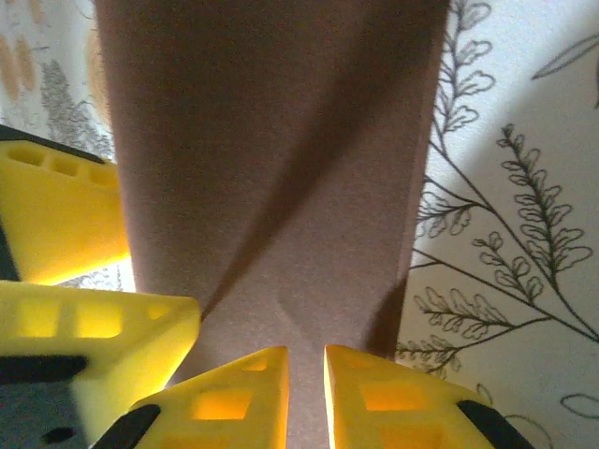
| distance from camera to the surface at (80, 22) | 15 cm. |
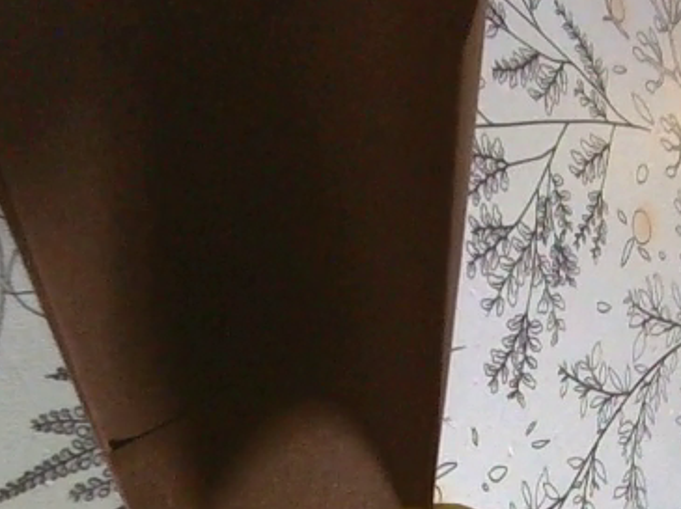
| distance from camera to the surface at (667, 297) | 18 cm. |
